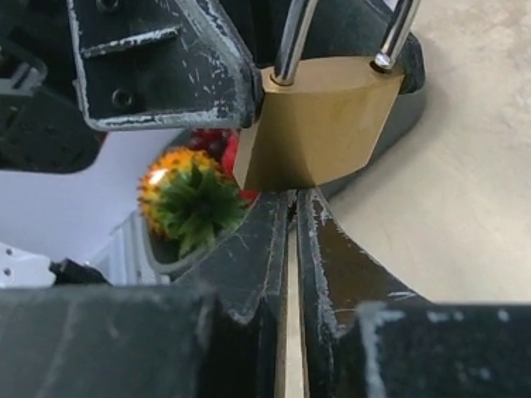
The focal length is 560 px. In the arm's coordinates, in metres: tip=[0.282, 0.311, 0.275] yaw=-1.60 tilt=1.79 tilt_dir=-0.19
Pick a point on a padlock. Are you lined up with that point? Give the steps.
Padlock: at (319, 124)
Where the gripper would land if lowered straight down: (294, 195)
Gap right in the image ≈ 0.023 m
Gap up in the image ≈ -0.012 m (as if seen from straight overhead; perspective puts the point's pixel above the landing spot)
Image right, in the arm's axes = (cos(yaw), sin(yaw)) = (cos(-1.60), sin(-1.60)) = (-0.029, -1.000)
Image up, in the arm's axes = (-sin(yaw), cos(yaw)) = (1.000, -0.029)
Move = gap right × image right + gap up × image up = 0.023 × (-0.029, -1.000) + (-0.012) × (1.000, -0.029) = (-0.013, -0.023) m
Target = tip + move = (0.282, 0.311) + (-0.013, -0.023) = (0.269, 0.288) m
Distance to move = √((-0.013)² + (-0.023)²) = 0.026 m
Lined up (within 0.02 m)? 0.026 ≥ 0.02, so no
